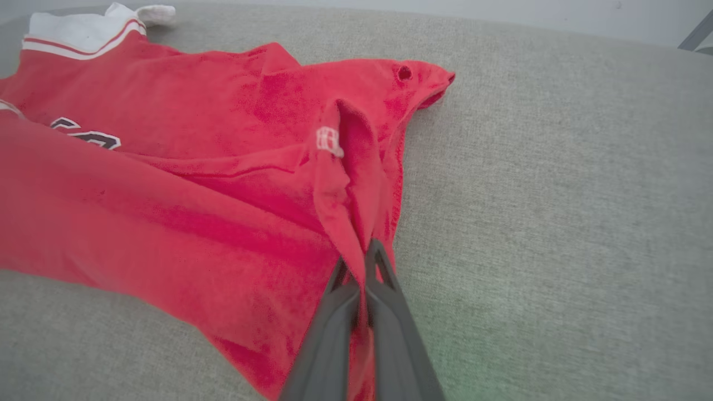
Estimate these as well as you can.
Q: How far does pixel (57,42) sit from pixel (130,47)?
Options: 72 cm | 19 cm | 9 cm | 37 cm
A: 9 cm
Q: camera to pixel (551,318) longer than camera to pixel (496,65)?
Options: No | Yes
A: No
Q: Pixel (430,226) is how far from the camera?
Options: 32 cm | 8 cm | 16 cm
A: 16 cm
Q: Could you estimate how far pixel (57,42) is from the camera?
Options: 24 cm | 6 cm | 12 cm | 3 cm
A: 24 cm
